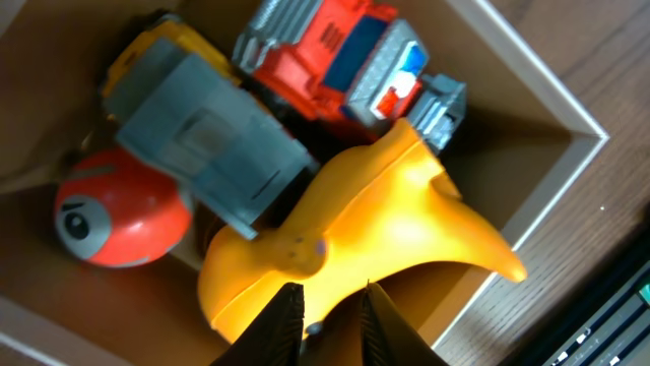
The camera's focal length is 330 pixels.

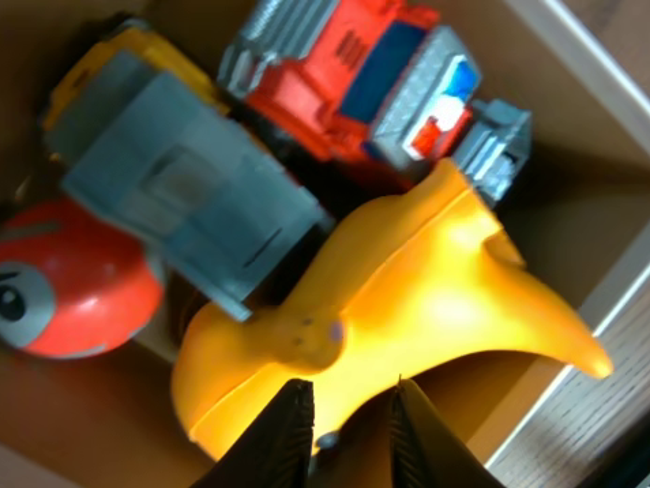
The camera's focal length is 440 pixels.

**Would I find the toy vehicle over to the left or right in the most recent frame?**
Left.

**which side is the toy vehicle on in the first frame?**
Left.

